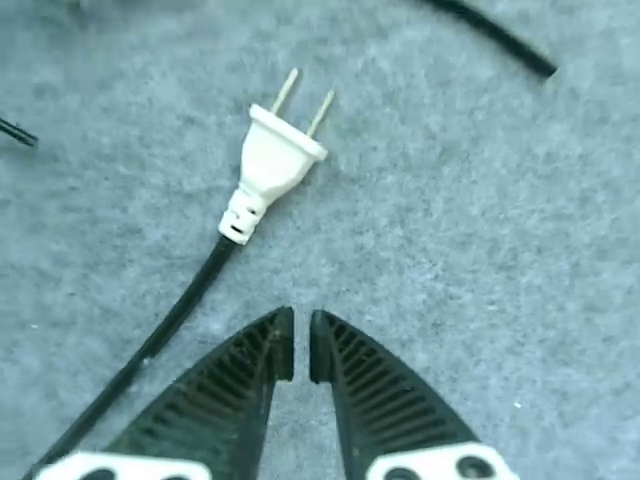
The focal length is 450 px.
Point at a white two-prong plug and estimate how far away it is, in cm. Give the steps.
Location: (278, 154)
Edges: (242, 150), (309, 167)
Span in the image = √((309 - 242)² + (167 - 150)²) = 69 px
Real span ≈ 2.1 cm
Depth = focal length · real span / span in the image = 450 · 2.1 / 69 = 13.7 cm
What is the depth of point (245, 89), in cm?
14.2
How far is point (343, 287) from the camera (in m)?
0.15
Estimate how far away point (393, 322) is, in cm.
14.7
